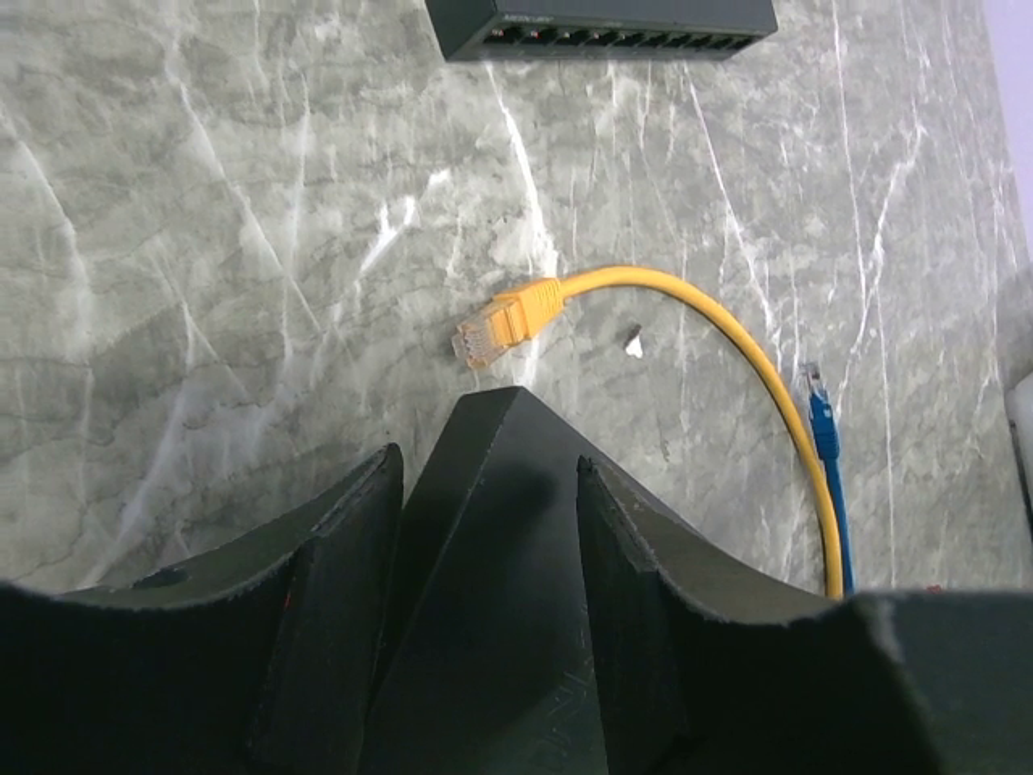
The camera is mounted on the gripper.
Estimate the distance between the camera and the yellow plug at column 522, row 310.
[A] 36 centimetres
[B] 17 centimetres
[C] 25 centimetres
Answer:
B
